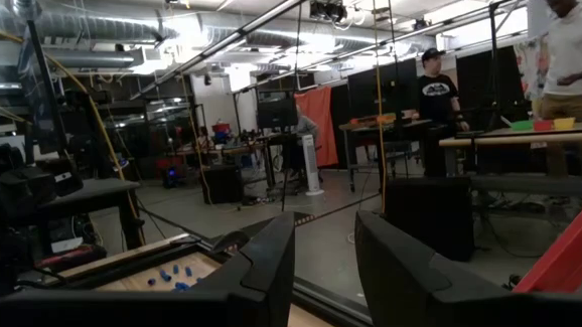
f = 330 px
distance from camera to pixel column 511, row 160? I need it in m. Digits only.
2.426
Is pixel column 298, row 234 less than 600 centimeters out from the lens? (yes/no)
yes
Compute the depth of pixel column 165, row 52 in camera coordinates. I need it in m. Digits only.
4.743
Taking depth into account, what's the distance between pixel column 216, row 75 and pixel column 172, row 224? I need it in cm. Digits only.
258.9
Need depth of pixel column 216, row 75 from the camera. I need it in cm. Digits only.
534.6
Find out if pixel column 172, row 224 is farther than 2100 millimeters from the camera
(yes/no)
yes
